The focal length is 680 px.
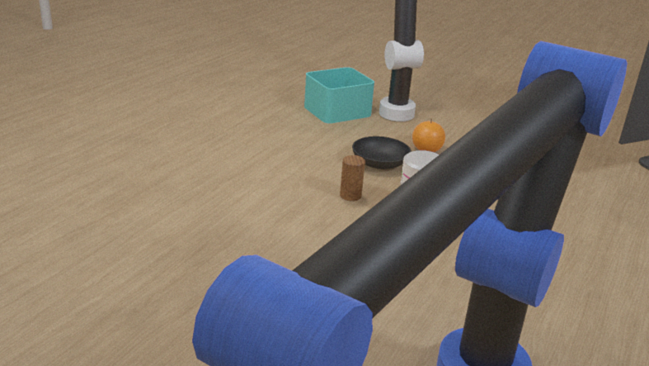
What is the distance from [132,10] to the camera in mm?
2284

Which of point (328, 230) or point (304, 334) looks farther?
point (328, 230)

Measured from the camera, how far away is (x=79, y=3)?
231.6cm

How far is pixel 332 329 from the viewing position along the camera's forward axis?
0.435 meters

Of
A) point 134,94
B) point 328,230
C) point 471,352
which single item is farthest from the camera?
point 134,94

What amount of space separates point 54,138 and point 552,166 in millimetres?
1036

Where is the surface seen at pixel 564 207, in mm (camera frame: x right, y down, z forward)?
(449, 46, 1280)

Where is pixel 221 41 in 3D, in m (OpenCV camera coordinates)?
(-0.309, -0.423, 2.043)

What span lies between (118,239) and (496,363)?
24.25 inches

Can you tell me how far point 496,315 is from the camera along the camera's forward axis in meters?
0.790

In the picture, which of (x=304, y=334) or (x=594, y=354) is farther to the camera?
(x=594, y=354)

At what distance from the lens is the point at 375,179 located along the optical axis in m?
1.330

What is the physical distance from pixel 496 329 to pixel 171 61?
132.6cm

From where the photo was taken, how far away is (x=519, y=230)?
0.755m

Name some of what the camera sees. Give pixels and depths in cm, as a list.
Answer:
- cylinder [352,178]: 122.6 cm
- bowl [381,151]: 142.7 cm
- bin [338,98]: 153.5 cm

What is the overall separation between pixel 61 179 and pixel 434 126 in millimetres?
740

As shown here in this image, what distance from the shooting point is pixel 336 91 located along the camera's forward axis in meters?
1.522

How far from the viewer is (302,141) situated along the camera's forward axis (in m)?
1.461
